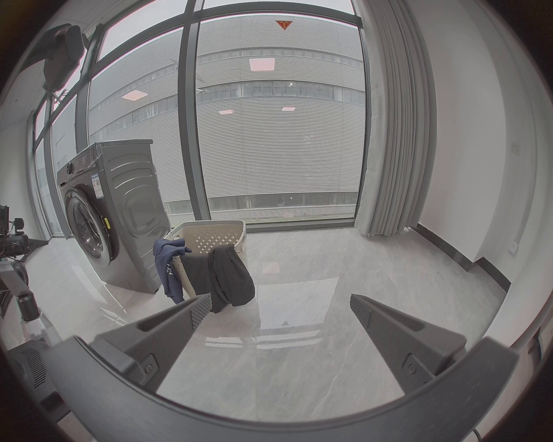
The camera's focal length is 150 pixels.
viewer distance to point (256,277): 852 mm.
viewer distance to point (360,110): 1019 mm.
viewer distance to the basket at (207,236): 780 mm.
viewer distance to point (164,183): 1129 mm.
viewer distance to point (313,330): 547 mm.
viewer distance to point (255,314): 631 mm.
